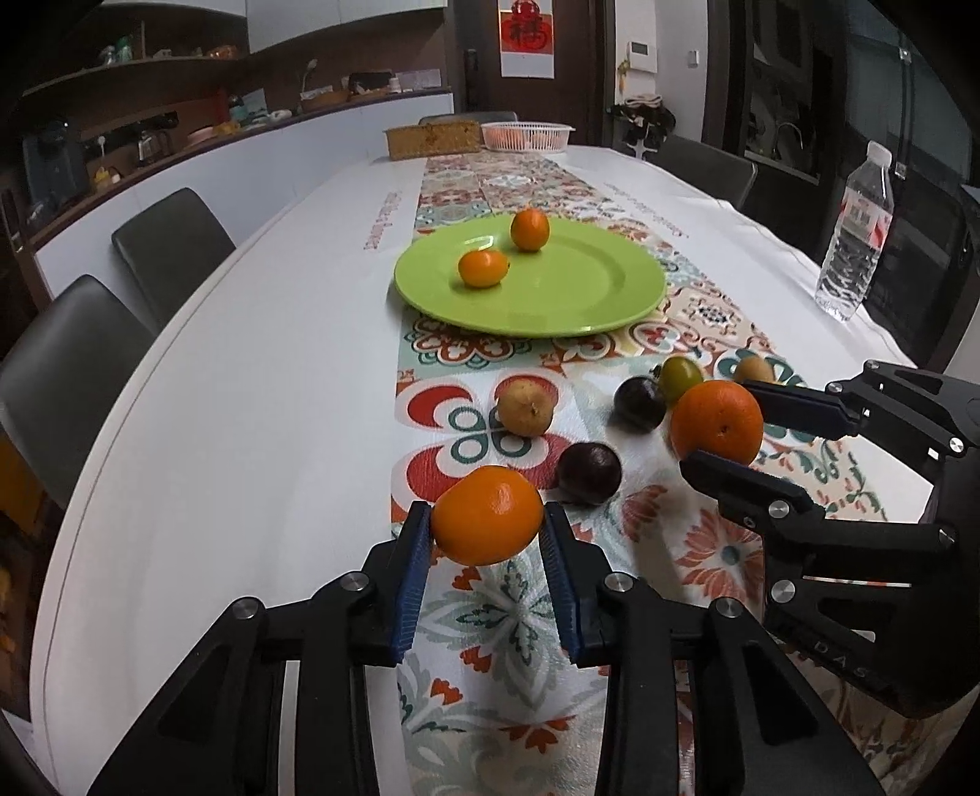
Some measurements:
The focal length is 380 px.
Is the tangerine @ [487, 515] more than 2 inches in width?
No.
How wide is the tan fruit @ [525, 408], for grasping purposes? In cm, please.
3 centimeters.
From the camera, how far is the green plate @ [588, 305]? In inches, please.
10 inches.
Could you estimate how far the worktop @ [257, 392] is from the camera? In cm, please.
22 centimeters.
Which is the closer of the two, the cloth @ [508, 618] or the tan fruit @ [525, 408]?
The cloth.
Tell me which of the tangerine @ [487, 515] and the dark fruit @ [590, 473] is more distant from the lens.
The dark fruit.
